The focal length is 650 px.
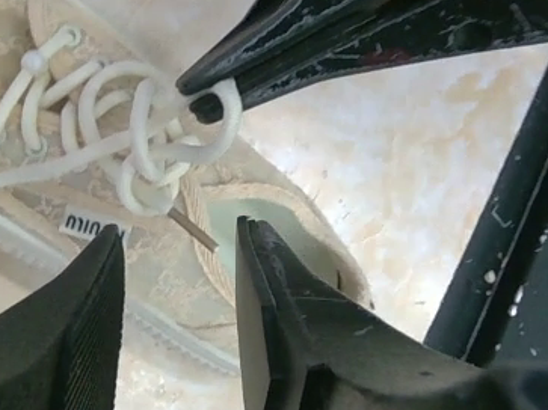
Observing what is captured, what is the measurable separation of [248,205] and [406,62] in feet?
0.301

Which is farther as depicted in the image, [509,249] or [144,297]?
[509,249]

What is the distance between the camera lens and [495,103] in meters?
0.389

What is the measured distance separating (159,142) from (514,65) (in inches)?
10.46

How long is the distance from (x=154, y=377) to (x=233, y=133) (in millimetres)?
151

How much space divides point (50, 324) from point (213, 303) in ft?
0.500

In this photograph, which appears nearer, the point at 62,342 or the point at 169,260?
the point at 62,342

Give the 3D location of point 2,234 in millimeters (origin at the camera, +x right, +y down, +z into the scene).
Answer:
(-102, 11, 235)

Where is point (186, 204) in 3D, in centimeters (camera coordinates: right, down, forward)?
(-3.1, 0.0, 22.4)

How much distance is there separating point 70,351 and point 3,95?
18.8 centimetres

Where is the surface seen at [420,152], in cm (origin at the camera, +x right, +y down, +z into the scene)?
(7.7, -2.9, 36.4)

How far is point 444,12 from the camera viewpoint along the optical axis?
0.503 feet

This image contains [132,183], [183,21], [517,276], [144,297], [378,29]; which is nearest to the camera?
[378,29]

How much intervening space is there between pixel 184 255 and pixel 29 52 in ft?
0.298

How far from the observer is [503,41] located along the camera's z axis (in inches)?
5.99

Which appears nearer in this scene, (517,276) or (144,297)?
(144,297)

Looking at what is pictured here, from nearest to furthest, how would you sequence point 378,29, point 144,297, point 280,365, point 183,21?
1. point 280,365
2. point 378,29
3. point 144,297
4. point 183,21

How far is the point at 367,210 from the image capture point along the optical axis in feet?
1.138

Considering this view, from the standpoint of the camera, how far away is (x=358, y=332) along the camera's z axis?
0.303 ft

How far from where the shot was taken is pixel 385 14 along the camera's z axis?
6.33 inches

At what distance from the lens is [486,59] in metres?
0.387

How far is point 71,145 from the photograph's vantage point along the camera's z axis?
0.719 ft

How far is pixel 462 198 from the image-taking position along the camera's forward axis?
37.5cm
